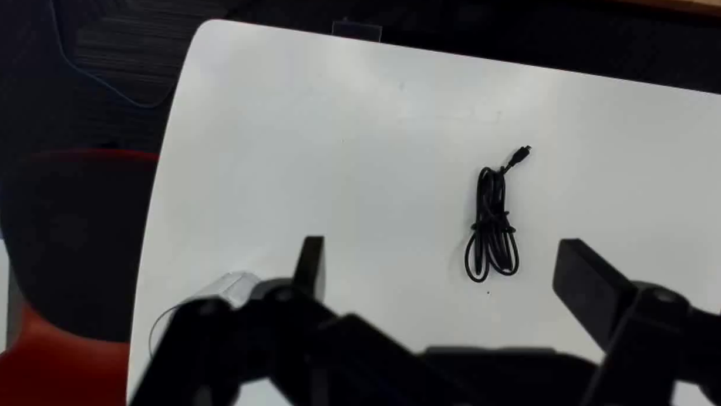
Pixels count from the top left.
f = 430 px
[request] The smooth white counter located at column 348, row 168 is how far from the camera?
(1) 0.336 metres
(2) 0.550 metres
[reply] (2) 0.550 metres
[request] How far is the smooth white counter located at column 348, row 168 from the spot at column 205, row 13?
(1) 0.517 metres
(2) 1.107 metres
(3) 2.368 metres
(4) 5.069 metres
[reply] (2) 1.107 metres
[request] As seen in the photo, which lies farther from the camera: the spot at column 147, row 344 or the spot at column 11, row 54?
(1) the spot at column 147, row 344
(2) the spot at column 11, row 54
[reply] (2) the spot at column 11, row 54
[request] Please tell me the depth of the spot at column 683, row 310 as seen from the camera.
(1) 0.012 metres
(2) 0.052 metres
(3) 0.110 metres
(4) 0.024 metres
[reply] (3) 0.110 metres
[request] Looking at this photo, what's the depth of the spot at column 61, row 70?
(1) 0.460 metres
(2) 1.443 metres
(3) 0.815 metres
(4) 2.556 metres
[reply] (2) 1.443 metres
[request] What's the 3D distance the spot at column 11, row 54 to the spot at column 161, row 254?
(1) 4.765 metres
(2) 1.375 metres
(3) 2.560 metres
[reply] (2) 1.375 metres
